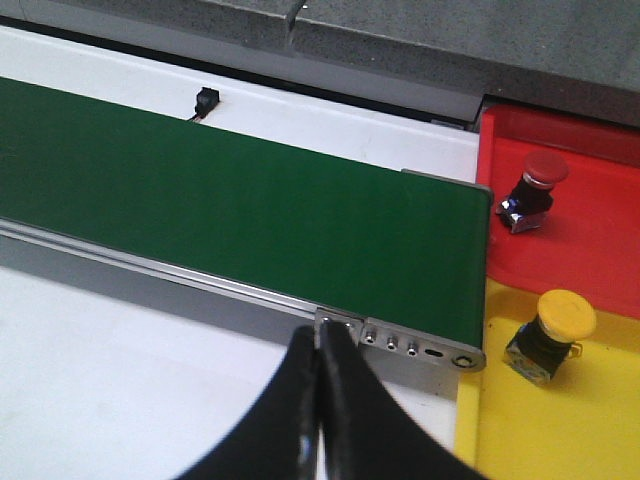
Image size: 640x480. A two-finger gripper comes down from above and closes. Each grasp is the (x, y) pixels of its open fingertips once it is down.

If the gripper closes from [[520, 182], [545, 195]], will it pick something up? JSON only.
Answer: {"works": false, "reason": "too_narrow"}

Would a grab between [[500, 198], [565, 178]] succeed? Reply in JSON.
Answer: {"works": true}

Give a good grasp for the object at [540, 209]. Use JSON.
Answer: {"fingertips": [[502, 174], [565, 202]]}

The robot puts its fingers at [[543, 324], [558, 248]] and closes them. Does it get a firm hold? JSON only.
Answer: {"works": false, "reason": "finger_hits_object"}

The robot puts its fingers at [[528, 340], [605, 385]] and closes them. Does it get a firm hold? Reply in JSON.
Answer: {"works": false, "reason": "finger_hits_object"}

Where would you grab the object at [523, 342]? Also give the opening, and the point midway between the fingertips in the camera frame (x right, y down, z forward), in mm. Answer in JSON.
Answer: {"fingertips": [[513, 305], [587, 362]], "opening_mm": 60, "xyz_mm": [167, 75, 356]}

